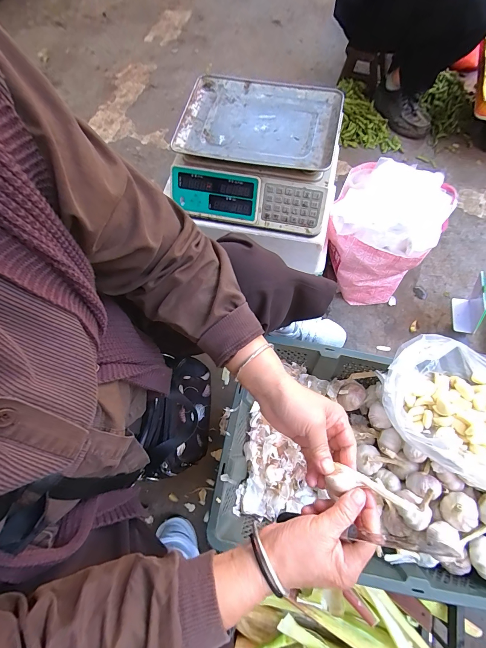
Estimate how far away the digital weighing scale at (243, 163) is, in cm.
65.6
